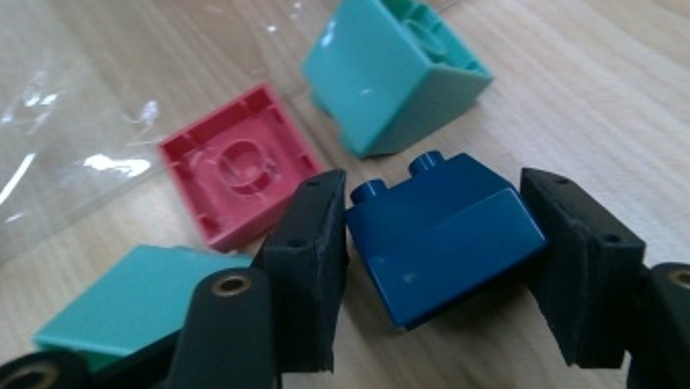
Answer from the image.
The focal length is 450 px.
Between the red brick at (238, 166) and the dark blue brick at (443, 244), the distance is 0.06 meters.
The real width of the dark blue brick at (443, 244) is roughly 0.03 meters.
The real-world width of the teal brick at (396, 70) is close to 0.04 meters.
